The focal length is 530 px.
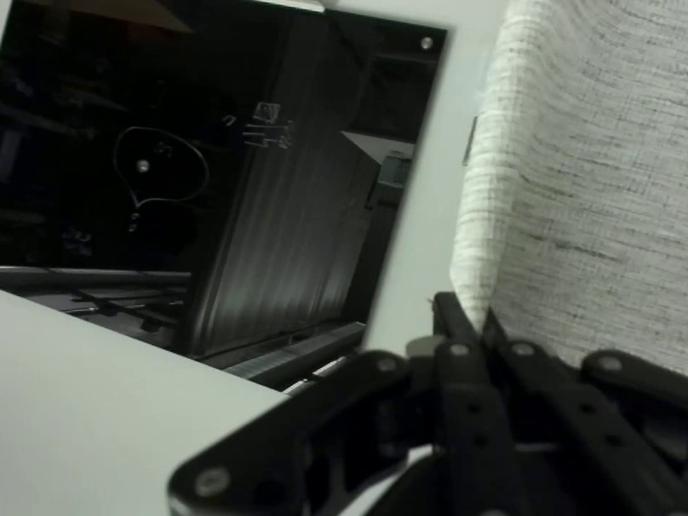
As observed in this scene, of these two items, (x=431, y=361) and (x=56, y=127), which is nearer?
(x=431, y=361)

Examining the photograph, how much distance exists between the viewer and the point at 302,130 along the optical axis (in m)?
1.314

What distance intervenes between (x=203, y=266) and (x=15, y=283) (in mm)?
552

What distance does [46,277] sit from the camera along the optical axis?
56.99 inches

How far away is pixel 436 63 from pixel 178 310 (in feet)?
2.916

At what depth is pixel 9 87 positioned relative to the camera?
59.12 inches

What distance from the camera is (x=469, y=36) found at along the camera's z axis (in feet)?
4.030

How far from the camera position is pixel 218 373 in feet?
4.397

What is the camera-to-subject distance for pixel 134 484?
139.6cm

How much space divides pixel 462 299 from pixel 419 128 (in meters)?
1.160

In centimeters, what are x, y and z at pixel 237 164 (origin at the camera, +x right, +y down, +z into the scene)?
(-27.0, -23.8, 134.5)

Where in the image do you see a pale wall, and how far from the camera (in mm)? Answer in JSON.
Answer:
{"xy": [44, 400], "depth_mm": 1439}

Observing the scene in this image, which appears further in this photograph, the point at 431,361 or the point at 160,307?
the point at 160,307

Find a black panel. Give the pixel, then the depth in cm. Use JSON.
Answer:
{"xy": [186, 179], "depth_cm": 137.3}

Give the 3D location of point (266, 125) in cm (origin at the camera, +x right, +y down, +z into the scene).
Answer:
(-19.5, -33.4, 133.3)

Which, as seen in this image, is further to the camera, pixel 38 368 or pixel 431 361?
pixel 38 368

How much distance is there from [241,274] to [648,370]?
4.139ft

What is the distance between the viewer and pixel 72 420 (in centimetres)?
142.3

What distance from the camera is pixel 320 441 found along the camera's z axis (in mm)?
99
